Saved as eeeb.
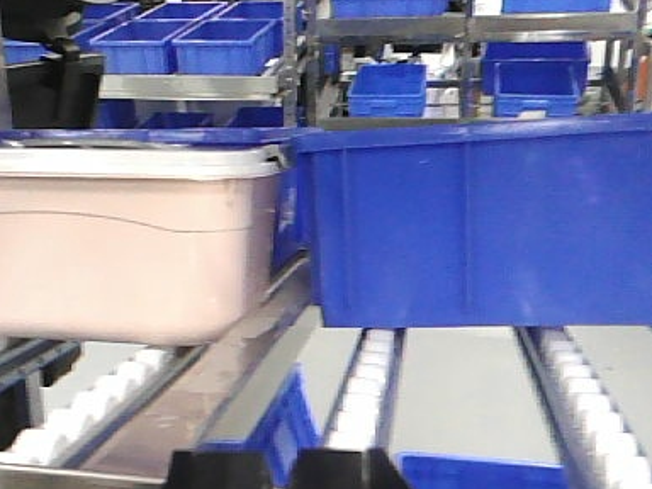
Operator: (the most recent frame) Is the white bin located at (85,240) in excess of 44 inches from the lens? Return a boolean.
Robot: false
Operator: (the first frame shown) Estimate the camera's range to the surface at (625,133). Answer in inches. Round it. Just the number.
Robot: 26
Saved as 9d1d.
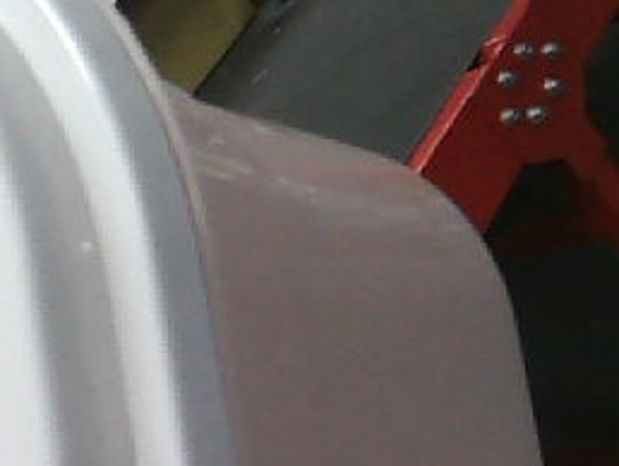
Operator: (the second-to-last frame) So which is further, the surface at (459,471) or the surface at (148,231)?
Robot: surface at (459,471)
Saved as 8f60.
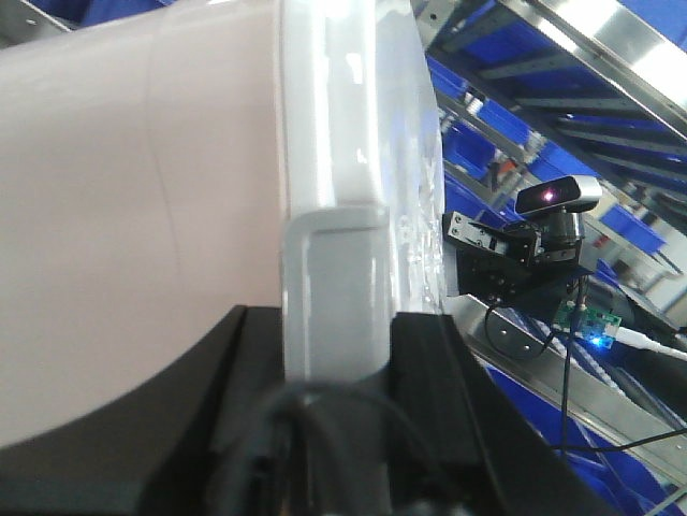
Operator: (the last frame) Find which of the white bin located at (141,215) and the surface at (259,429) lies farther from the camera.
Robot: white bin located at (141,215)
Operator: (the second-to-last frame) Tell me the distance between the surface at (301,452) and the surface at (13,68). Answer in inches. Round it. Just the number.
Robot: 2
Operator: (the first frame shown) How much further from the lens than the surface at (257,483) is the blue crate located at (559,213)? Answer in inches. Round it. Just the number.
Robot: 23
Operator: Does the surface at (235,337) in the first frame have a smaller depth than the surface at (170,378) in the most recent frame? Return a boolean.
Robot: false
